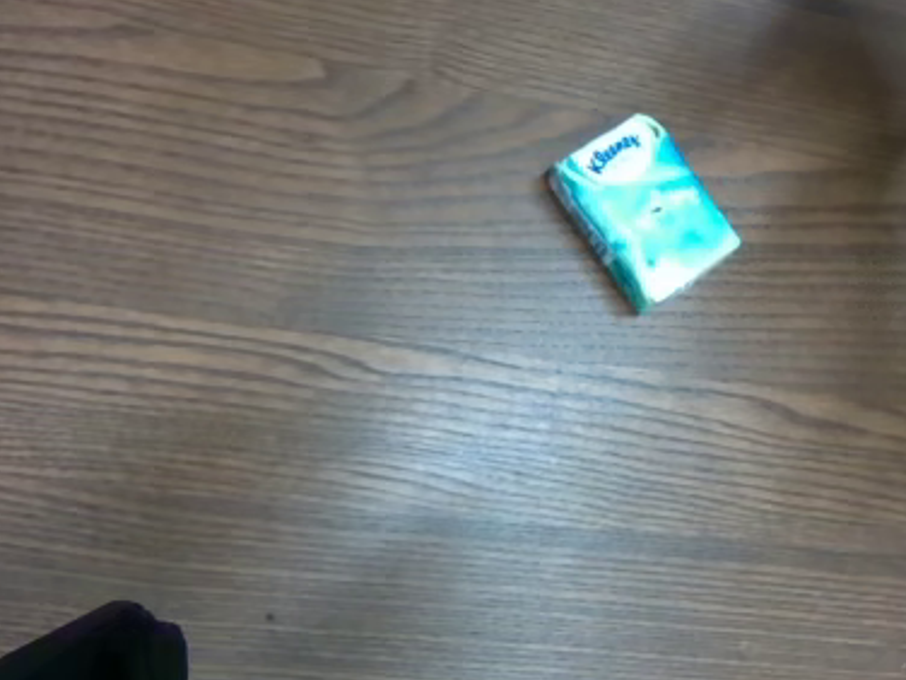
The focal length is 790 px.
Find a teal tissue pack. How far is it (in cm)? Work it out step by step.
Pixel: (654, 227)
Edges: (595, 140), (692, 282)
Span in pixels = √((692 - 595)² + (282 - 140)²) = 172 px
True span ≈ 7.4 cm
Distance from the camera = focal length · true span / span in pixels = 790 · 7.4 / 172 = 34.0 cm
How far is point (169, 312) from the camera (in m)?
0.316
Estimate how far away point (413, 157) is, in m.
0.347
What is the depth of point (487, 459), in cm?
33.7
